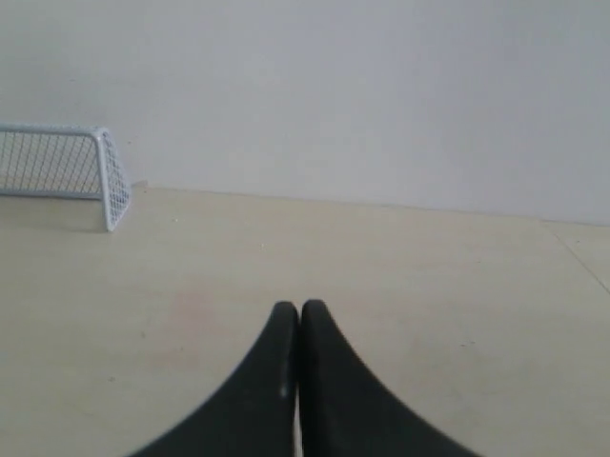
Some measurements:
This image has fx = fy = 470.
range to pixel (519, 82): 60 cm.
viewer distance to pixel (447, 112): 63 cm.
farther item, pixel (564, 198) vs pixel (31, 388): Pixel (564, 198).
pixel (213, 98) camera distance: 63 cm.
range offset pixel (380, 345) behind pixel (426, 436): 37 cm.
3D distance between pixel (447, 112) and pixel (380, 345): 34 cm.
